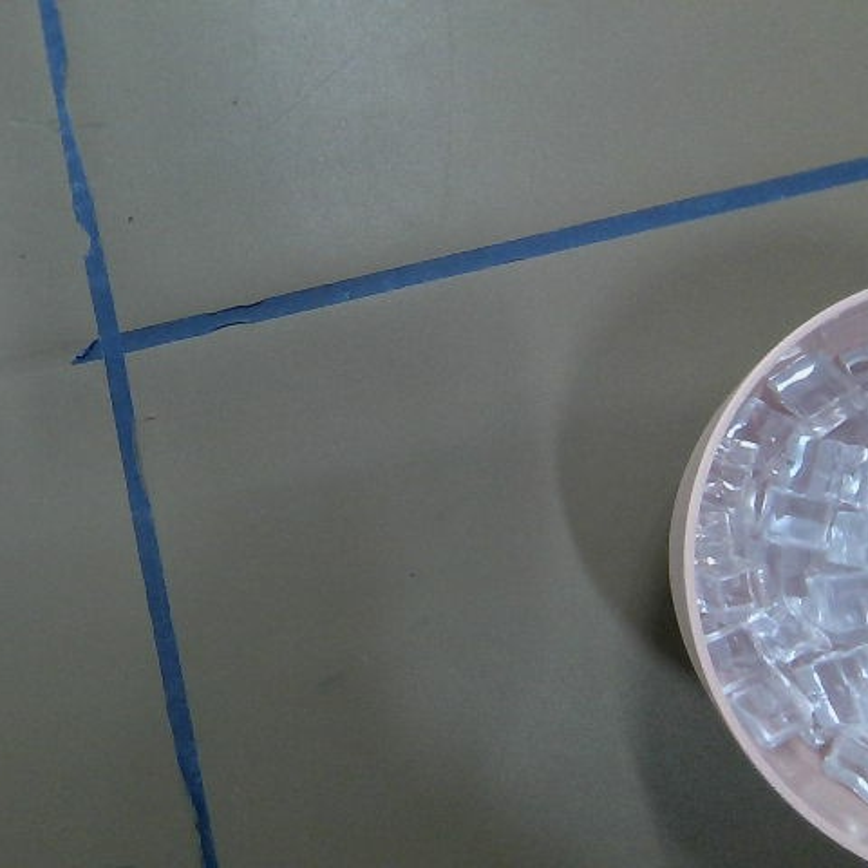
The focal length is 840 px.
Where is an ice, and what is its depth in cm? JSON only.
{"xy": [863, 754], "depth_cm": 30.5}
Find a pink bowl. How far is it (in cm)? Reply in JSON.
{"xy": [863, 317], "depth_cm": 29.1}
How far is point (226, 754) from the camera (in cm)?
37.3
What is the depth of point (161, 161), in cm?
39.8
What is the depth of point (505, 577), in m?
0.37
